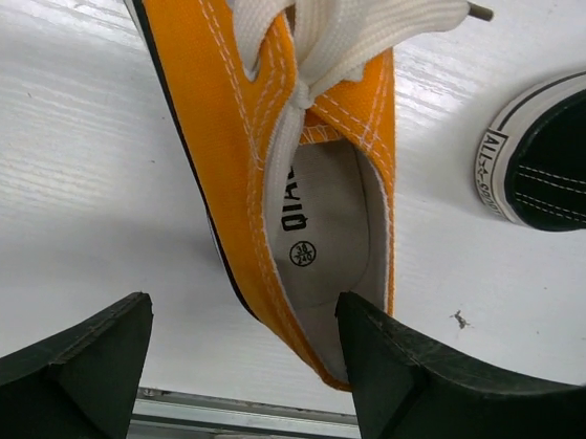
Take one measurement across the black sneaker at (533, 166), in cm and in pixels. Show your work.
Actual span ≈ 5.9 cm
Edges: (533, 87), (533, 226)
Apparent span = 226 - 87 = 139 px
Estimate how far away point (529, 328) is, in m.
0.229
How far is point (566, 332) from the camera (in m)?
0.234
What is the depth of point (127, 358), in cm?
12.7
